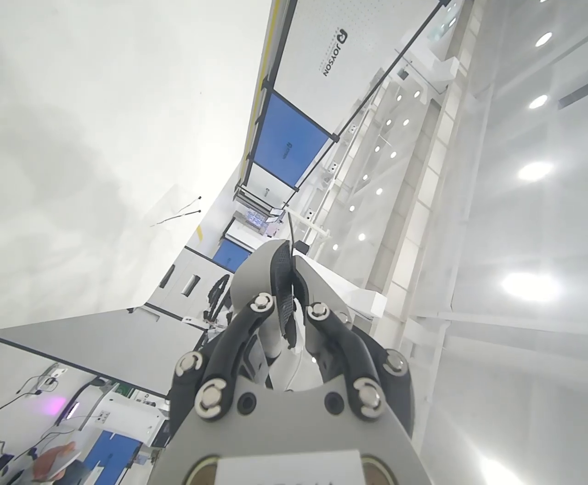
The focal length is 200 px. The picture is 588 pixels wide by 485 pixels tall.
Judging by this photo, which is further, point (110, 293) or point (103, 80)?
point (110, 293)

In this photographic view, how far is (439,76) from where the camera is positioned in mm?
4054

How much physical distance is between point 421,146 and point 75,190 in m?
5.634

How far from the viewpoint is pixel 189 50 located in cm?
23.2

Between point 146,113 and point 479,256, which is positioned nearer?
point 146,113

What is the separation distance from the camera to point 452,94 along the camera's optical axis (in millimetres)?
4177

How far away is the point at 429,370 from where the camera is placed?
2.721 m

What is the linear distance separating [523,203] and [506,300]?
135.6 centimetres

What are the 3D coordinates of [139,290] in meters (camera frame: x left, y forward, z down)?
(0.377, 0.520, 0.111)

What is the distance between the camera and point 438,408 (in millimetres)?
2456

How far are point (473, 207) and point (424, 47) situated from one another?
3294 millimetres

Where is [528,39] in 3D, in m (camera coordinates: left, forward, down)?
(-4.274, 3.609, -3.675)

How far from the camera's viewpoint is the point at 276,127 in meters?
2.024

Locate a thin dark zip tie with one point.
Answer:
[291, 227]

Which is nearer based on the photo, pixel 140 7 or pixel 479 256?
pixel 140 7

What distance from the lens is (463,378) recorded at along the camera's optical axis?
2390 mm

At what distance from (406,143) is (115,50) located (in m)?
5.705

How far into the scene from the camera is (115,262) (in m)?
0.351
